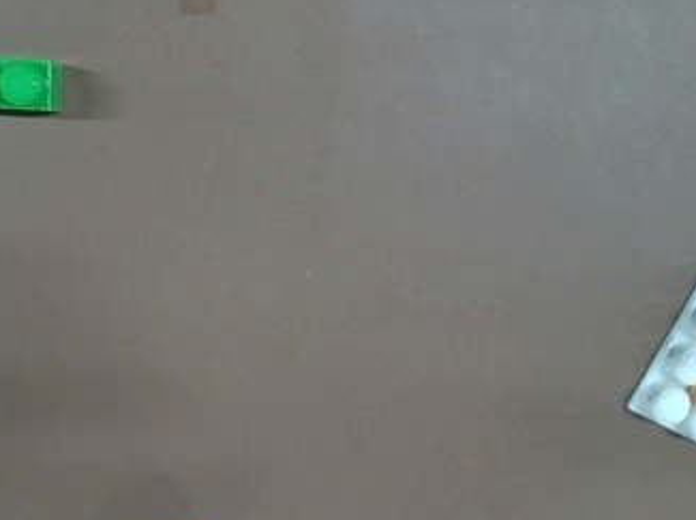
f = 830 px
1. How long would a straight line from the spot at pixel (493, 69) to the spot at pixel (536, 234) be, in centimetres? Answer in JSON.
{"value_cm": 11.5}
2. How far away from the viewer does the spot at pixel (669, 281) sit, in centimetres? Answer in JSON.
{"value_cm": 61.1}
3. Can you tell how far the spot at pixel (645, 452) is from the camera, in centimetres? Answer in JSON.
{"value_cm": 62.9}
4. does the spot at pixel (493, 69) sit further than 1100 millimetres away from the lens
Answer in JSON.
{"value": false}
